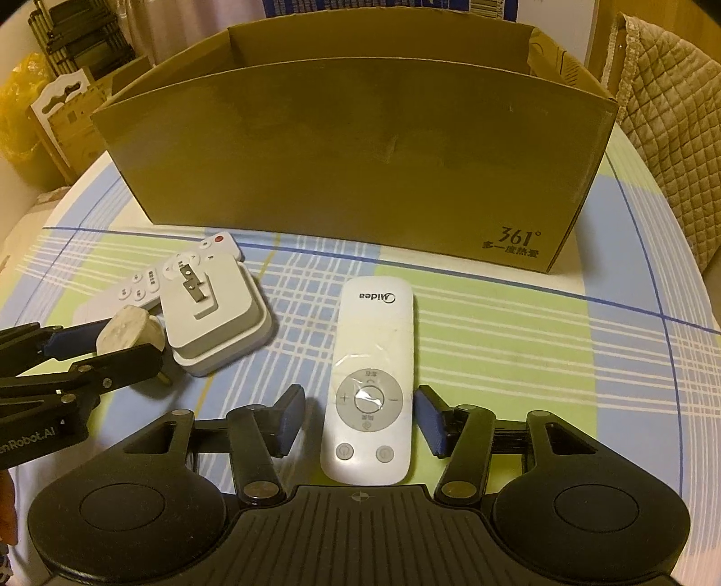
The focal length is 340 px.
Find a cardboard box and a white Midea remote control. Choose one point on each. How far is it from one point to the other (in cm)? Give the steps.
Cardboard box: at (424, 129), depth ≈ 14.2 cm
White Midea remote control: at (369, 409), depth ≈ 14.9 cm
Gap in the image plane ≈ 13.4 cm
Depth gap = 14.9 - 14.2 = 0.7 cm
Straight-line distance = √(gap in the image plane² + depth gap²) = √(13.4² + 0.7²) = 13.4 cm
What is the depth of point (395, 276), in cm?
21.4
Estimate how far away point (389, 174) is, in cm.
17.2
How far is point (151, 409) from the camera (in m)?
0.173
